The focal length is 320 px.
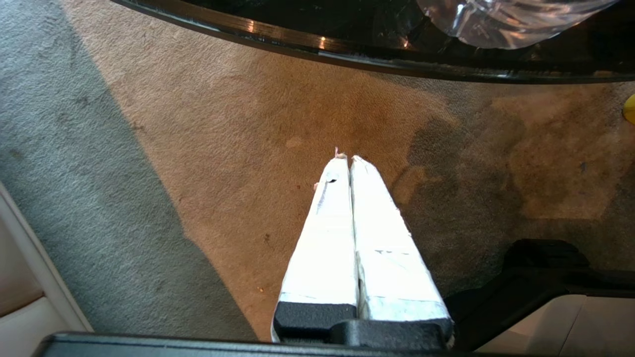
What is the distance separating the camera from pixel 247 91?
1.793ft

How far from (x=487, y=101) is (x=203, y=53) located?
19.19 inches

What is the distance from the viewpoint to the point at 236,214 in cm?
56.5

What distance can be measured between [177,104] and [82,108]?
0.561ft

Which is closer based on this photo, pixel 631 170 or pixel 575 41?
pixel 575 41

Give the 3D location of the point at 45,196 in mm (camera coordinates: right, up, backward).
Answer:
(-490, -22, -573)

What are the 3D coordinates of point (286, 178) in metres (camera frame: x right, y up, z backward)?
(-0.055, 0.010, -0.556)

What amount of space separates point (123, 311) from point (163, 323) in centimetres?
7.8

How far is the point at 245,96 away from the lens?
547 millimetres

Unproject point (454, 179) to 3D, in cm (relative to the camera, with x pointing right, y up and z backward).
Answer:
(23.4, 0.7, -54.8)

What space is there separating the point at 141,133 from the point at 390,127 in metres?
0.432

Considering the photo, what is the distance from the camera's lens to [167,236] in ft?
1.879

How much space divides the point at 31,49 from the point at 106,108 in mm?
163

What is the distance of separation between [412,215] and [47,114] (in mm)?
664

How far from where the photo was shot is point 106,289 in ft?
1.920

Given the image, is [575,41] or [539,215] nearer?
[575,41]

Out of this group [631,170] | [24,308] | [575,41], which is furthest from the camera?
[631,170]

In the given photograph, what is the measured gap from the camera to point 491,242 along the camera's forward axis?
0.555 m

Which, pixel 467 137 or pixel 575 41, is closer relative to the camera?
pixel 575 41

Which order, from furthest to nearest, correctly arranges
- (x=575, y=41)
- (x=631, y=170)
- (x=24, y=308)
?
(x=631, y=170) > (x=24, y=308) > (x=575, y=41)

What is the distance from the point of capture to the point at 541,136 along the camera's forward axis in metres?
0.537

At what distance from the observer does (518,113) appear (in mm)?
535

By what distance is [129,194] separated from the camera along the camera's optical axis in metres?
0.568
